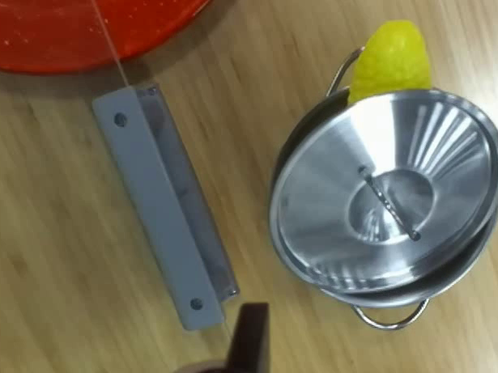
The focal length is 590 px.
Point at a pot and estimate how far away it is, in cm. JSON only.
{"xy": [394, 300], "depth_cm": 32.5}
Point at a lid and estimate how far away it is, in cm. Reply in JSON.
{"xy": [325, 235], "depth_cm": 29.7}
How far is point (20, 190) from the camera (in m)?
0.374
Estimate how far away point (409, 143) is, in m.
0.272
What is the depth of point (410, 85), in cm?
26.0
